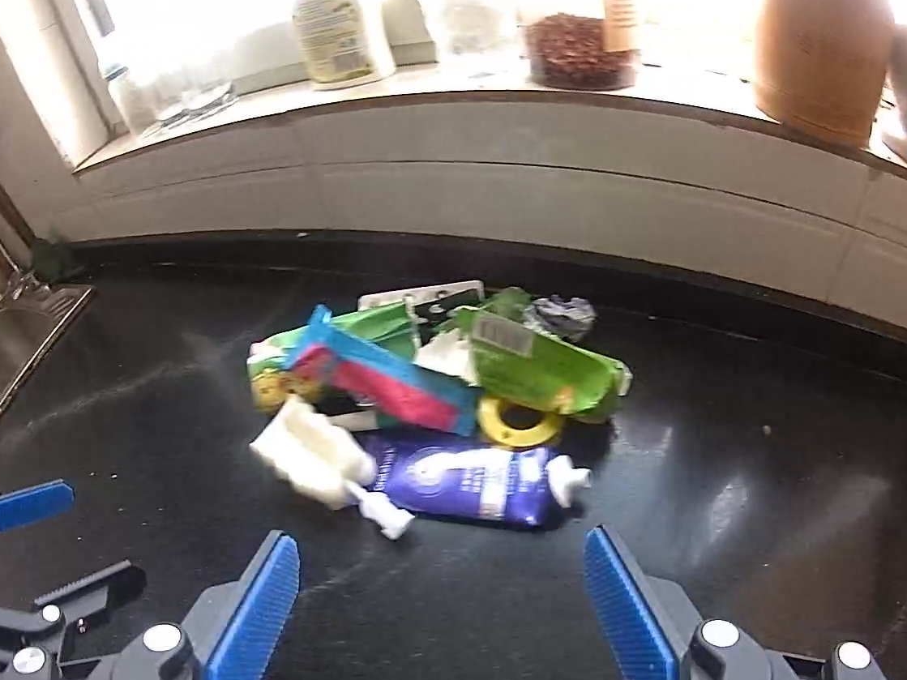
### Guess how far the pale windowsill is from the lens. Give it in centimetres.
24.7 centimetres from the camera.

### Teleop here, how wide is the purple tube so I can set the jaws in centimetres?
It measures about 5.0 centimetres.

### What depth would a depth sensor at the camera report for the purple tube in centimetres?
30.8 centimetres, roughly.

